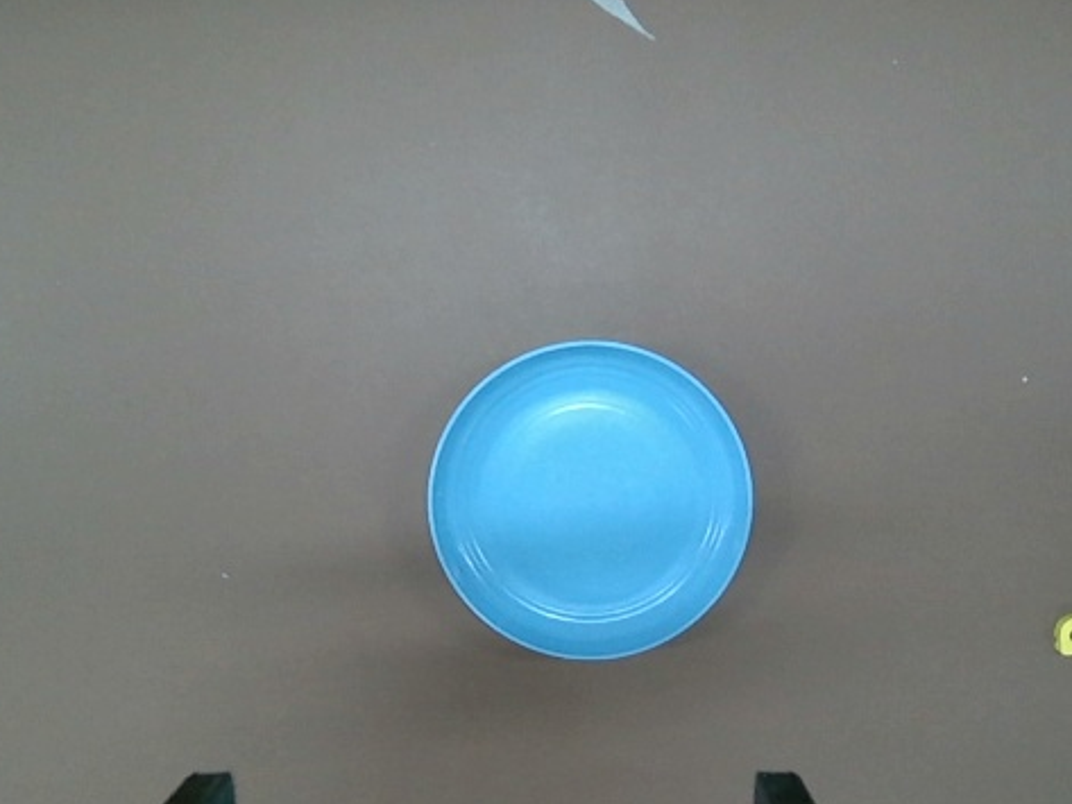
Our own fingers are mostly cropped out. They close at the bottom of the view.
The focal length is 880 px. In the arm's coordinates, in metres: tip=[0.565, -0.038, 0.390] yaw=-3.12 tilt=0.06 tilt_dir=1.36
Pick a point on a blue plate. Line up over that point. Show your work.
Blue plate: at (588, 474)
Going straight down, the gripper lands at: (545, 468)
Error right in the picture ≈ 0.027 m
Error up in the picture ≈ -0.005 m
Picture right, in the arm's axes = (cos(yaw), sin(yaw)) = (cos(-3.12), sin(-3.12)) = (-1.000, -0.022)
Picture up, in the arm's axes = (-sin(yaw), cos(yaw)) = (0.022, -1.000)
Move = error right × picture right + error up × picture up = 0.027 × (-1.000, -0.022) + (-0.005) × (0.022, -1.000) = (-0.027, 0.004) m
Target = tip + move = (0.565, -0.038) + (-0.027, 0.004) = (0.538, -0.034) m
Distance to move = √((-0.027)² + 0.004²) = 0.027 m
Lined up already (within 0.02 m)? 0.027 ≥ 0.02, so no
